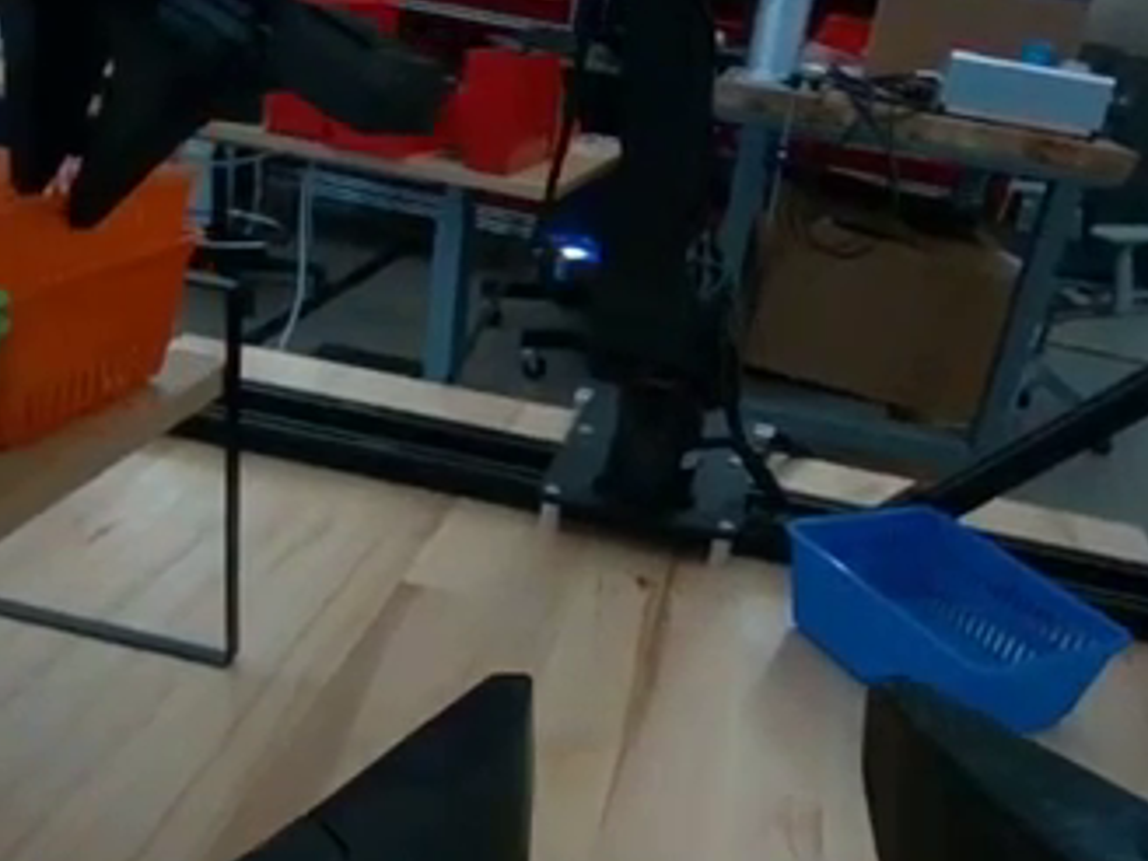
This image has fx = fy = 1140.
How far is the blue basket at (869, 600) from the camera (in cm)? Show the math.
True size ≈ 17.6 cm
Edge pixels: (793, 525), (1071, 707)
Apparent size = √((1071 - 793)² + (707 - 525)²) = 332 px
Depth = focal length × true size / apparent size = 1140 × 17.6 / 332 = 60.4 cm
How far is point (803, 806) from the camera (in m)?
0.51
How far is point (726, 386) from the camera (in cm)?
68.5
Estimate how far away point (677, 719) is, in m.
0.56
